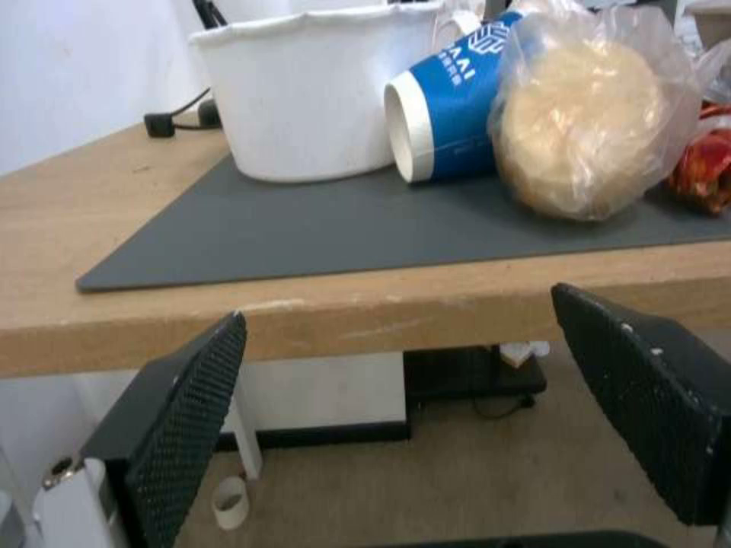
The depth of the spot at pixel (x=708, y=301) is 16.1 centimeters.
Along the camera's viewing axis, the spot at pixel (x=298, y=39) is 25.0 centimeters out.
Relative to the camera, the spot at pixel (x=417, y=339) sits at a depth of 17.4 centimeters.
From the lens, the spot at pixel (x=198, y=129) is about 55.9 centimeters away.
